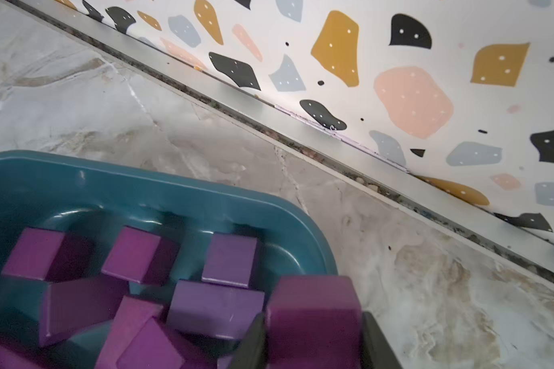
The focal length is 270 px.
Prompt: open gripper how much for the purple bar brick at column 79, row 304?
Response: Approximately 3.0 cm

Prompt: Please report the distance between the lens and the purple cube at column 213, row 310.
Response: Approximately 17.5 cm

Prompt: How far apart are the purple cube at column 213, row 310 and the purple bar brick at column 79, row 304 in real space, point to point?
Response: Approximately 8.5 cm

